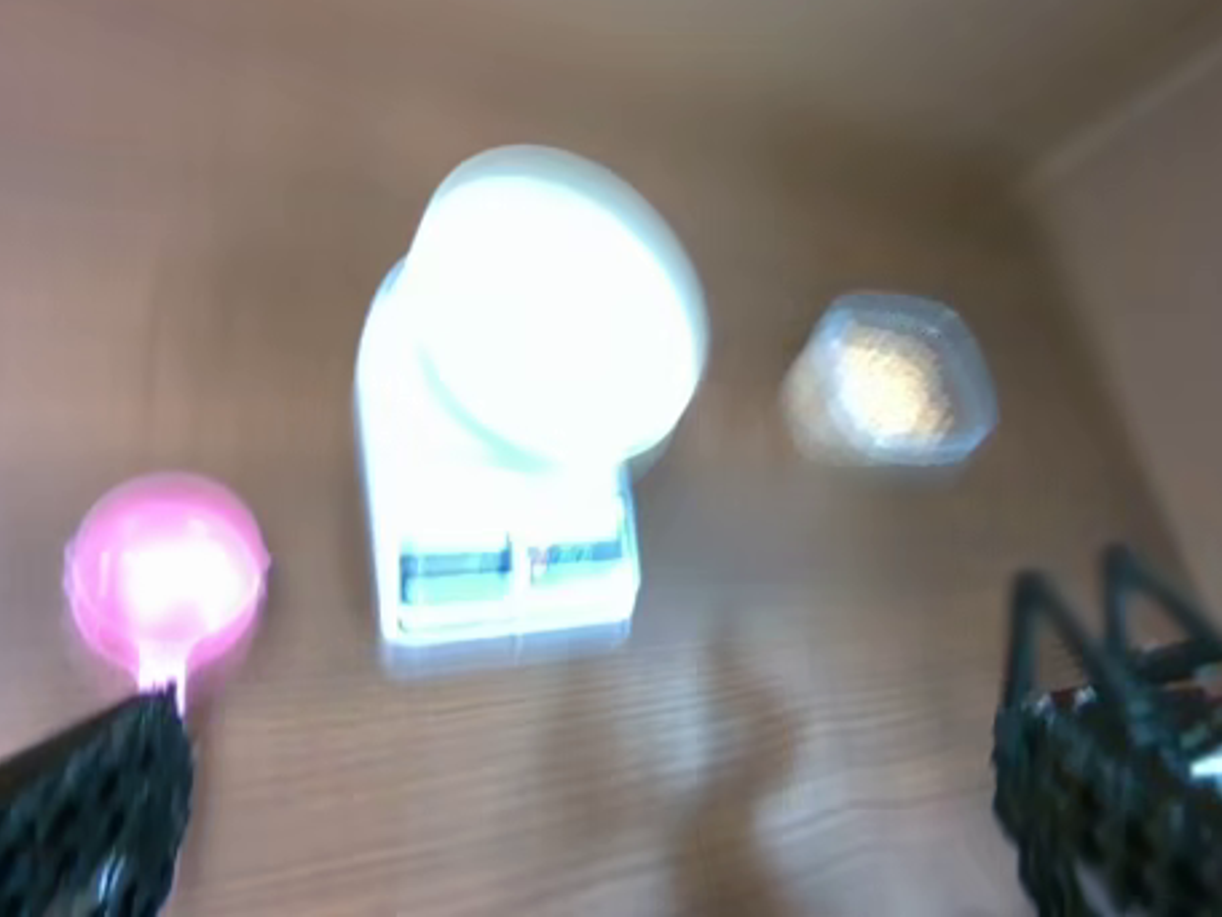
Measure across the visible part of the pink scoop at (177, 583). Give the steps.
Actual span ≈ 8.6 cm
Edges: (92, 507), (238, 638)
Span in pixels = sqrt((238 - 92)^2 + (638 - 507)^2) = 196 px
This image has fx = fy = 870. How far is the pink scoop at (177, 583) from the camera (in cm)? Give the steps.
Distance from the camera = focal length * actual span / span in pixels = 870 * 8.6 / 196 = 38.2 cm
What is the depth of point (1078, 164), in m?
0.958
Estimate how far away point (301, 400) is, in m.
0.450
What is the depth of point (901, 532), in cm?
66.2
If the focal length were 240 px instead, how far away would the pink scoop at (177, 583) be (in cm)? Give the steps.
Distance from the camera = focal length * actual span / span in pixels = 240 * 8.6 / 196 = 10.5 cm
